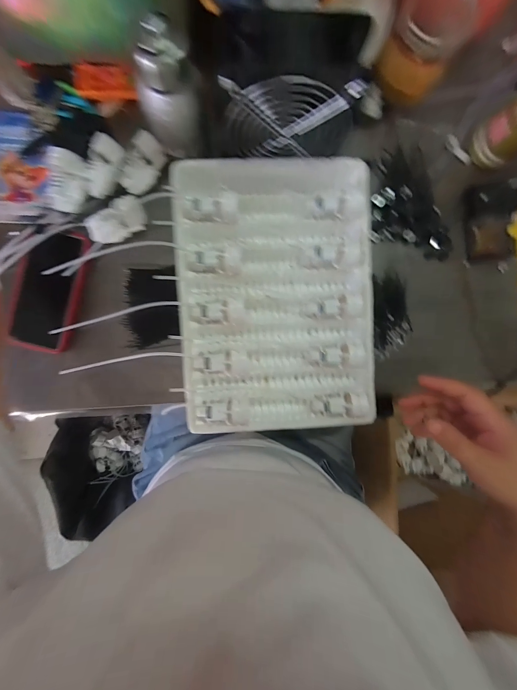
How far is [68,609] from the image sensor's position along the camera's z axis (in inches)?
6.22

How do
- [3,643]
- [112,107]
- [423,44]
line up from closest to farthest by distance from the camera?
[3,643]
[423,44]
[112,107]

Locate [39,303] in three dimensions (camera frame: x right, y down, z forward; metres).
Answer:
(-0.300, -0.058, 0.379)

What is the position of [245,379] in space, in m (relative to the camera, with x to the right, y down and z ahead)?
(-0.019, 0.049, 0.393)

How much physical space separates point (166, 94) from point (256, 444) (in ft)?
1.475

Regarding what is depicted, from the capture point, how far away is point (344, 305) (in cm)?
35.8

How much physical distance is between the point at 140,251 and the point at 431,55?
441 millimetres

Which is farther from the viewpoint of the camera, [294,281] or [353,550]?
[294,281]

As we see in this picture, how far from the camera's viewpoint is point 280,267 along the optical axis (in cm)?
38.9

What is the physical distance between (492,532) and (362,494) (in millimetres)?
224

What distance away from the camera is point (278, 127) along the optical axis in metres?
0.302

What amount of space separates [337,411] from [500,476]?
6.61 inches

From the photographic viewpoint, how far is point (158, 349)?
0.395 m

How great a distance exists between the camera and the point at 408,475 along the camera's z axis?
32.13 inches

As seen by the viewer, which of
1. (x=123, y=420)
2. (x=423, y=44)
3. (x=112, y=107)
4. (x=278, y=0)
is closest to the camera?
(x=278, y=0)

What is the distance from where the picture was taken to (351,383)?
39.9cm

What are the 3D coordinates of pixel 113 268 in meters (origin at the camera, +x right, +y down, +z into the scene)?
(-0.203, -0.108, 0.388)

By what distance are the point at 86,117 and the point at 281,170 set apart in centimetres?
26.9

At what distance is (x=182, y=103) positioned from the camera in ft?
0.980

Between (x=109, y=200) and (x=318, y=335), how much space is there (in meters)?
0.330

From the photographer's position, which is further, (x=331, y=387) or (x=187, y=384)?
(x=331, y=387)

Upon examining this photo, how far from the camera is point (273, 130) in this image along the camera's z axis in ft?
1.001

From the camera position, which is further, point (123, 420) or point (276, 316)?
point (123, 420)
